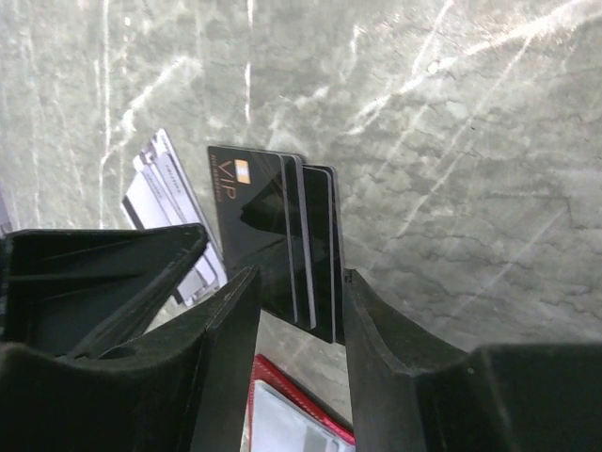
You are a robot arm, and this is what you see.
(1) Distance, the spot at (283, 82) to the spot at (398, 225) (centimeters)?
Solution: 7 cm.
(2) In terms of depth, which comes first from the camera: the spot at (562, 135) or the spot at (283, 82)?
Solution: The spot at (562, 135).
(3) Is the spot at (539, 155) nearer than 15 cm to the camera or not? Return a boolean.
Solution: True
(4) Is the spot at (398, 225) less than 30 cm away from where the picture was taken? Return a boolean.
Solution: True
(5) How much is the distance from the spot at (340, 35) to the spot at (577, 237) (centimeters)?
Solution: 10 cm.
